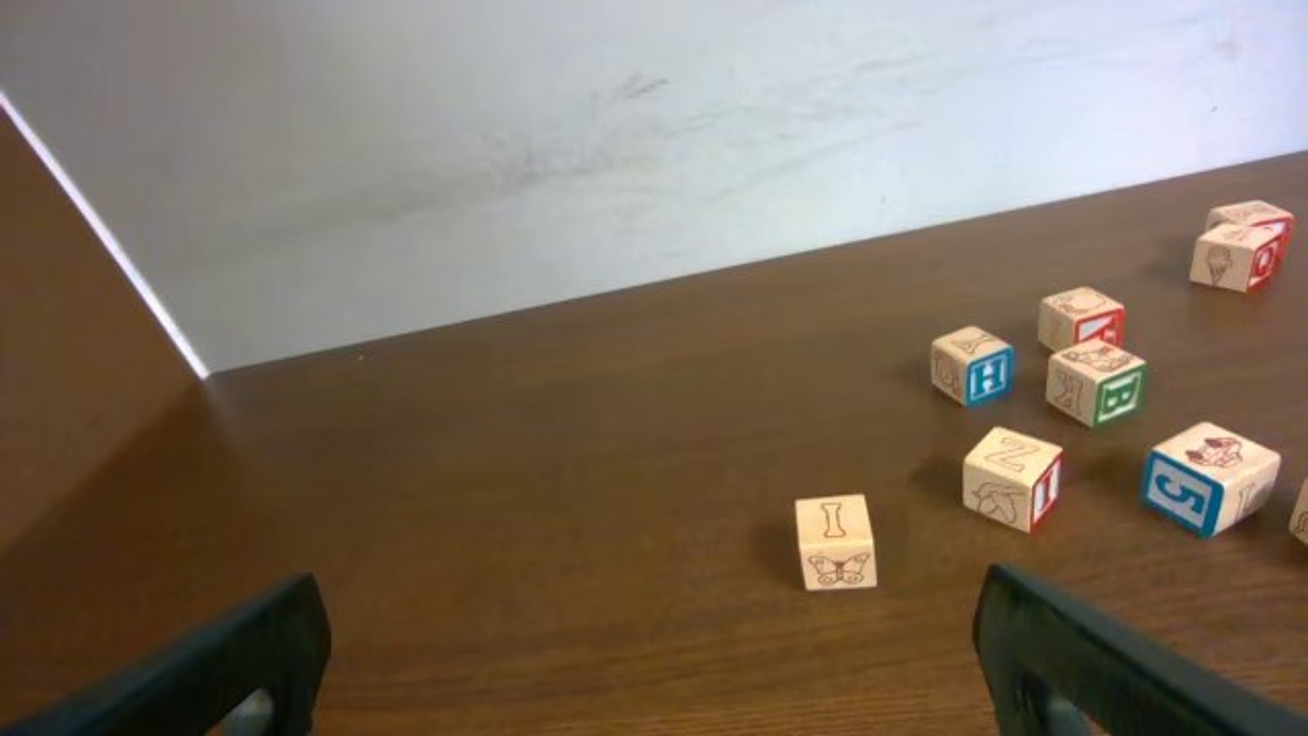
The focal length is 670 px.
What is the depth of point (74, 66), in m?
0.546
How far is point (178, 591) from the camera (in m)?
0.396
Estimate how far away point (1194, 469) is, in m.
0.262
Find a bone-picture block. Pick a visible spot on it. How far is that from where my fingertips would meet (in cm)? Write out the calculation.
Where the fingertips would meet: at (648, 604), depth ≈ 9.5 cm
Bone-picture block: at (838, 553), depth ≈ 27.4 cm
Forward = object depth - fingertip depth = 27.4 - 9.5 = 17.9 cm
Right of the fingertips ≈ 7.7 cm
Down from the fingertips ≈ 4.2 cm
Total distance = sqrt(forward^2 + right^2 + down^2) = sqrt(17.9^2 + 7.7^2 + 4.2^2) = 19.9 cm
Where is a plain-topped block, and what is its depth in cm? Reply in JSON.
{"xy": [1084, 315], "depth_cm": 36.9}
